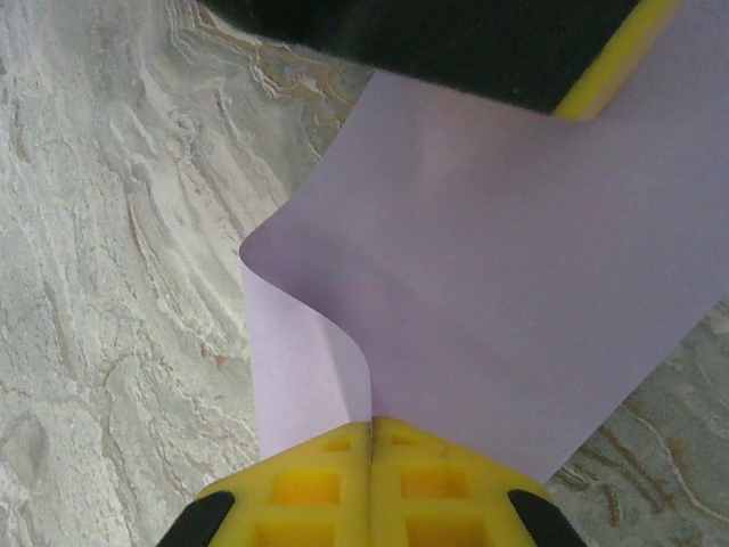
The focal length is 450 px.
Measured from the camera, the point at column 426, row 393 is 11.2 centimeters away.
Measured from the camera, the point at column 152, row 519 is 15.1 centimeters away.
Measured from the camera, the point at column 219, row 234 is 14.7 centimeters away.
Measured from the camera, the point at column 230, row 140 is 14.8 centimeters away.
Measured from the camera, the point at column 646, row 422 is 9.2 centimeters away.
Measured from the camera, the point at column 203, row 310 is 14.8 centimeters away.
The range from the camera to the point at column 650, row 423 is 9.1 centimeters.
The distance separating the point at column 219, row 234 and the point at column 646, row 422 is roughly 12.8 centimeters.
